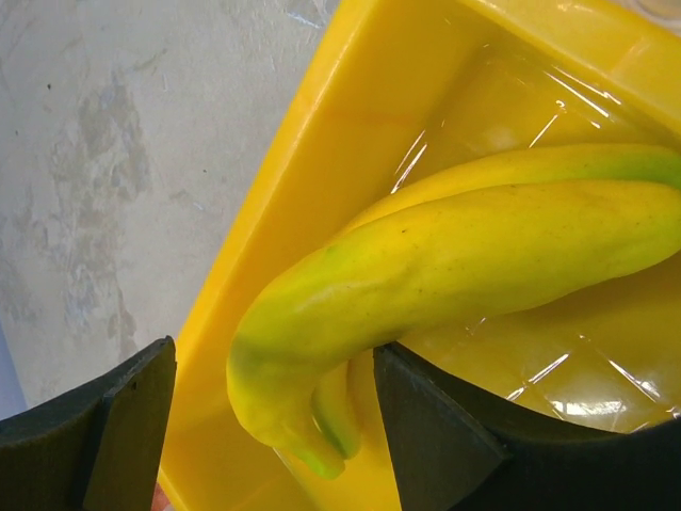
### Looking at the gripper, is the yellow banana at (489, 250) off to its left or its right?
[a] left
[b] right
[b] right

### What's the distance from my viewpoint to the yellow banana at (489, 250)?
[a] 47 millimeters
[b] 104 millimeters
[b] 104 millimeters

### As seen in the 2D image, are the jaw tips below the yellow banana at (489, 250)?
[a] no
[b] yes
[b] yes

